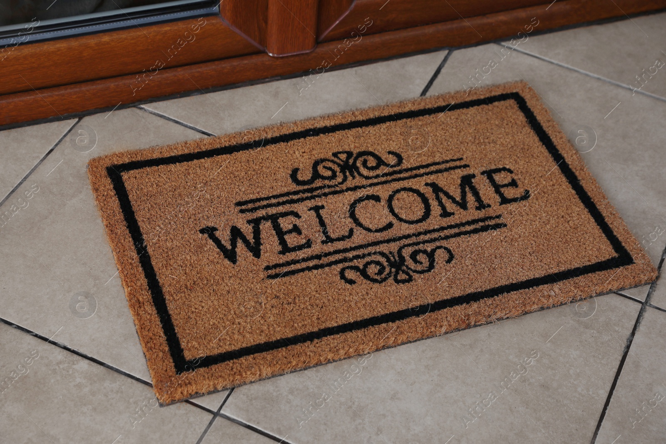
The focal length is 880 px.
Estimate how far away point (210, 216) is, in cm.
126.6
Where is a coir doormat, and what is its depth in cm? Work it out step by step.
Pixel: (352, 235)
Endpoints: (120, 267), (604, 199)
Apparent span = √((604 − 120)² + (267 − 199)²) = 489 px
Actual span ≈ 70.0 cm
Distance = focal length × actual span / apparent span = 880 × 70.0 / 489 = 126.0 cm
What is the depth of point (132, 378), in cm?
114.5
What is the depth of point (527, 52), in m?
1.51
